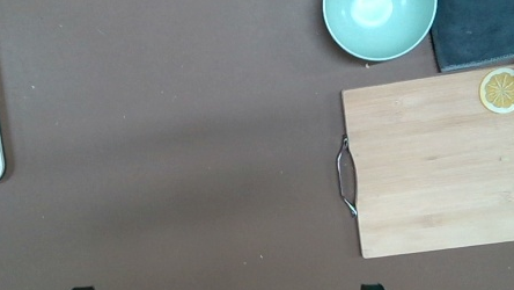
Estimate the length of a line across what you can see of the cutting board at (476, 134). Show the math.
True size ≈ 23.5 cm
Edges: (469, 70), (489, 242)
Apparent size = √((489 - 469)² + (242 - 70)²) = 173 px
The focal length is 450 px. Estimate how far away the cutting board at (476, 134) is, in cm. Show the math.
Depth = focal length × true size / apparent size = 450 × 23.5 / 173 = 61.1 cm
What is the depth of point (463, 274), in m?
0.623
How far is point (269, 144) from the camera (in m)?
0.611
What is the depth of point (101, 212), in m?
0.642
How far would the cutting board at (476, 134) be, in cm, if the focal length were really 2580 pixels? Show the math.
Depth = focal length × true size / apparent size = 2580 × 23.5 / 173 = 350.5 cm
